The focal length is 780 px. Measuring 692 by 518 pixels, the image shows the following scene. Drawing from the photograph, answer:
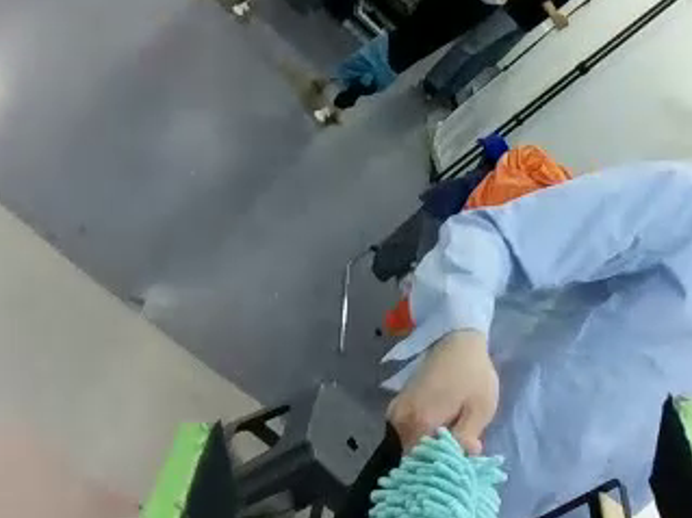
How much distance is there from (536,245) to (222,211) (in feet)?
6.956

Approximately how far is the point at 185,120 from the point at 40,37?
664 mm

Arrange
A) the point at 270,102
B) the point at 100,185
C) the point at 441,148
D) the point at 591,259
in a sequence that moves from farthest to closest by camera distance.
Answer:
1. the point at 441,148
2. the point at 270,102
3. the point at 100,185
4. the point at 591,259

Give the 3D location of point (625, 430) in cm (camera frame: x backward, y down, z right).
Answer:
(-82.4, 19.5, 31.1)

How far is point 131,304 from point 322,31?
2.877 m

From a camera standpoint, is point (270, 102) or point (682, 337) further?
point (270, 102)

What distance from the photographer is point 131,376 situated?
2.030 m

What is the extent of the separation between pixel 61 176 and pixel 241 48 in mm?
1634

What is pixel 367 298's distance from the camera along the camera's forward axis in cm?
311.5

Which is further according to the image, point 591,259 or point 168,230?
point 168,230

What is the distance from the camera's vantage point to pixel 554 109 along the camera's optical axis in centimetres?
429.4

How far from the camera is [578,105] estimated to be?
4.156m

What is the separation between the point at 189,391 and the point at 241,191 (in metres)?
1.023

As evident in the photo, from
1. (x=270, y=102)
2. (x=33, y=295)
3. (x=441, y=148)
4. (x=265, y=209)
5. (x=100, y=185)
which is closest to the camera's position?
(x=33, y=295)

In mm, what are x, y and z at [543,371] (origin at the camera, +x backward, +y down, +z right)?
(-858, 129, 221)

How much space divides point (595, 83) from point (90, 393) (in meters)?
3.271

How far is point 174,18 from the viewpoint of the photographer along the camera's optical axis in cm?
335.8

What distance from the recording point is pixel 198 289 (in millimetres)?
2452

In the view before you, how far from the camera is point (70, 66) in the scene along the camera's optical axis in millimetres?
2610

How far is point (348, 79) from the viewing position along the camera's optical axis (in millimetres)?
3701

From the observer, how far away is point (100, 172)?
243.8 cm

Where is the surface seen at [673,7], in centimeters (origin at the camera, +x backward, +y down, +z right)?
(-387.1, -137.3, 178.6)

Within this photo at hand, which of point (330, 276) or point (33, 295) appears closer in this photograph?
point (33, 295)
